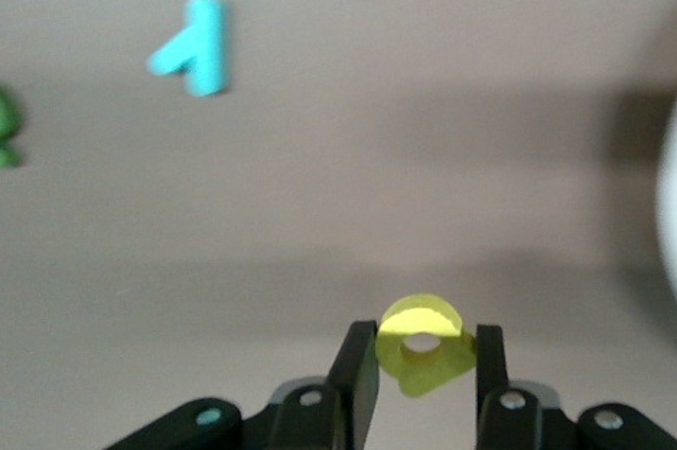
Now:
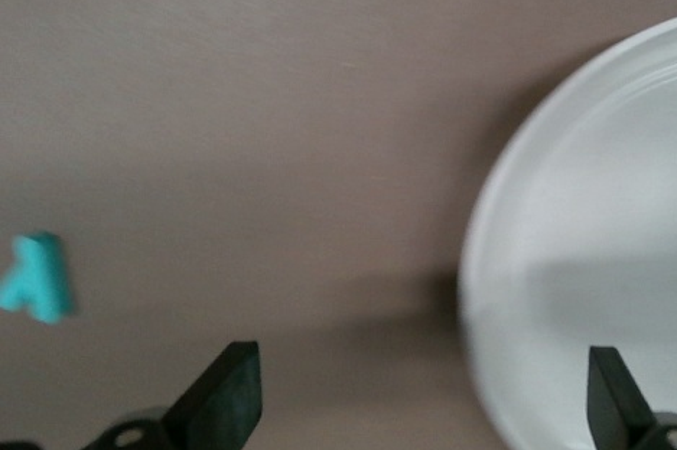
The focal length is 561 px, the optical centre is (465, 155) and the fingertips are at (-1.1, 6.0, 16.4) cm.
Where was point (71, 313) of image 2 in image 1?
[226, 91]
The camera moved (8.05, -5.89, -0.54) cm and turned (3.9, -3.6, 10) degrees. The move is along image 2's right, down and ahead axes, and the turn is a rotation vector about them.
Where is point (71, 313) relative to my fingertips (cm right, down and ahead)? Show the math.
Match in image 1: (226, 91)
Lens distortion: small
Without the rotation = (226, 91) rotated by (-3.9, 3.6, -10) degrees = (263, 169)
Shift in x = 263 - 71 = 192 px
Pixels from centre = 263 - 465 = -202 px
Depth = (focal length × move right - pixels from centre × move ahead) / shift = (561 × 8.05 - (-202) × (-0.54)) / 192 = (4516.05 - 109.08) / 192 = 4406.97 / 192 = 23.0 cm
Right of the camera ≈ -16.4 cm
Down from the camera ≈ 6.6 cm
From the fingertips = (right, down, depth) - fingertips = (-16.4, 6.6, 23.0) - (-1.1, 6.0, 16.4) = (-15.3, 0.6, 6.6) cm
Between the fingers? no
